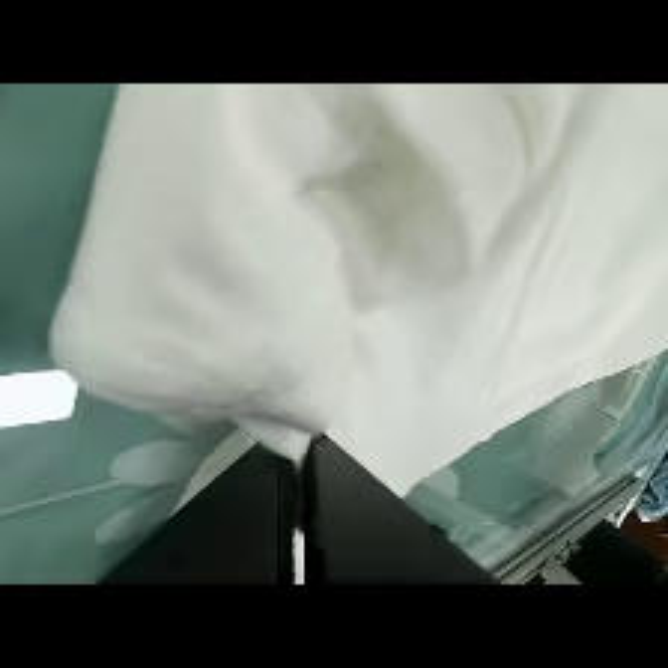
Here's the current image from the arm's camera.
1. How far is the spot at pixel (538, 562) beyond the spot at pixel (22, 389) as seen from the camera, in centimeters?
45.3 centimeters
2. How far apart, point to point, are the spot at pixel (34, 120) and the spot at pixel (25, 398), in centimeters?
5.8 centimeters
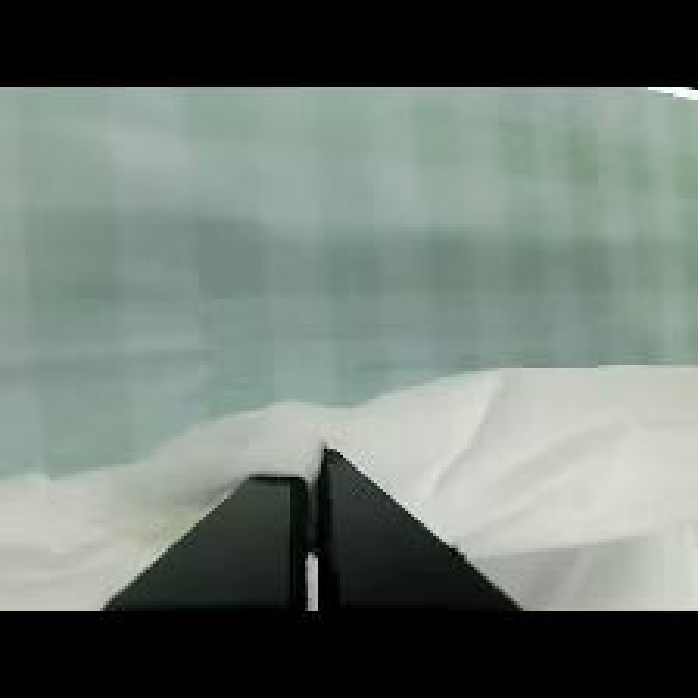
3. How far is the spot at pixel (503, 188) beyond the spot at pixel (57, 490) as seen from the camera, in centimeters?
18.8 centimeters
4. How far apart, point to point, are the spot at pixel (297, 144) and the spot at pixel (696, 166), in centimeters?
43.0 centimeters
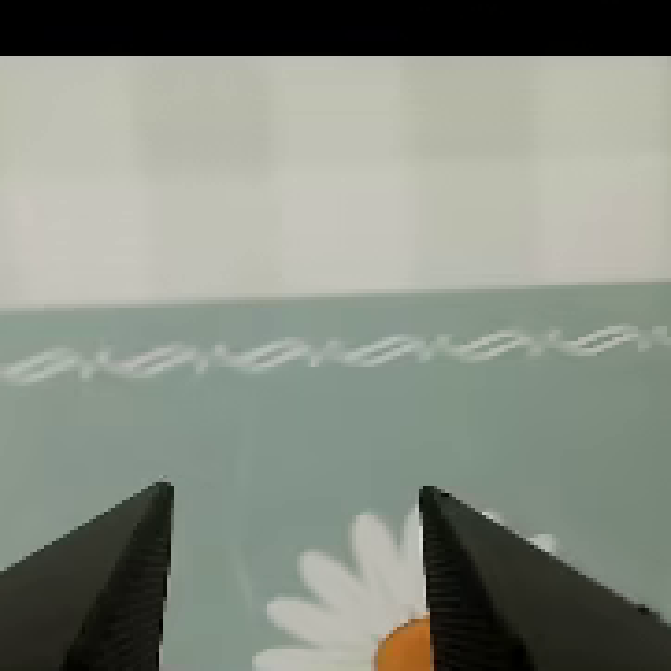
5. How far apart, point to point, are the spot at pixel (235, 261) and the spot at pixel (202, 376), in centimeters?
3.7 centimeters
